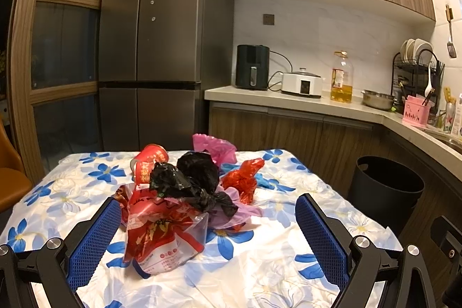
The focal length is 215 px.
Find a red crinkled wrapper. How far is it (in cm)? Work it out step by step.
Position in the image: (243, 179)
Edge pixels: (227, 173), (256, 182)
Apparent span = sqrt((256 - 227)^2 + (182 - 173)^2) = 30 px
True span ≈ 6.0 cm
Depth = focal length * true span / apparent span = 215 * 6.0 / 30 = 43.0 cm
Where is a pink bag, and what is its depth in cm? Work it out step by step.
Position in the image: (213, 145)
Edge pixels: (195, 134), (234, 163)
Apparent span = sqrt((234 - 195)^2 + (163 - 134)^2) = 49 px
True span ≈ 12.6 cm
Depth = focal length * true span / apparent span = 215 * 12.6 / 49 = 55.3 cm
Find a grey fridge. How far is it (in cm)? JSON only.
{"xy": [155, 38], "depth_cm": 101.0}
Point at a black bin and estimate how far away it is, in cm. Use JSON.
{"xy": [387, 188], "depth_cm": 33.8}
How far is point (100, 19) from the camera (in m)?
1.103
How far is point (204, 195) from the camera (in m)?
0.295
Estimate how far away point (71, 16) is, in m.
0.970
